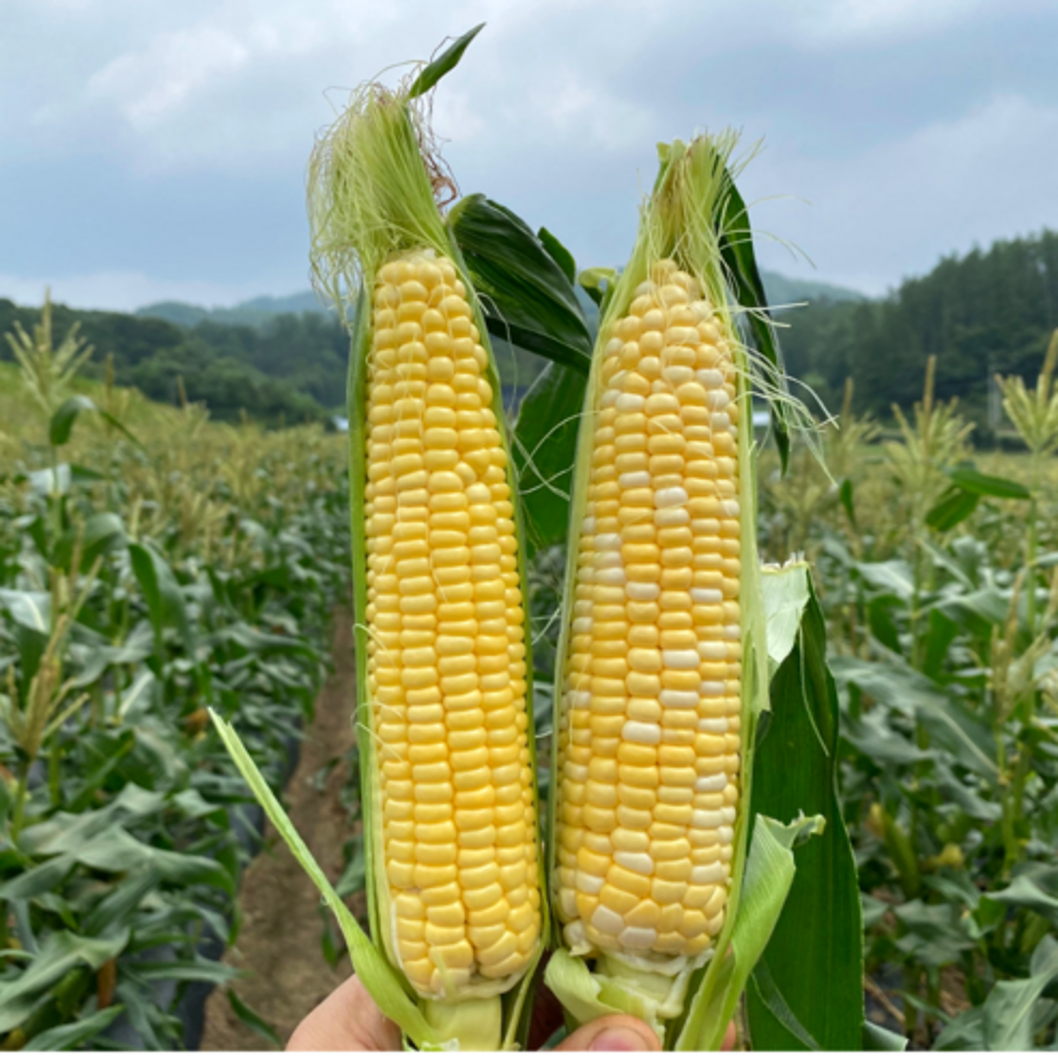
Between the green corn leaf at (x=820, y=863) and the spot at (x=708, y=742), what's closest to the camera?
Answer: Looks like the spot at (x=708, y=742).
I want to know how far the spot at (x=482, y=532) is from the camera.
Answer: Estimated at 26.7 cm.
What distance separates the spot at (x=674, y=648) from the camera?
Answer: Maybe 26.7 cm.
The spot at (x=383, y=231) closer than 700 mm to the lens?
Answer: yes
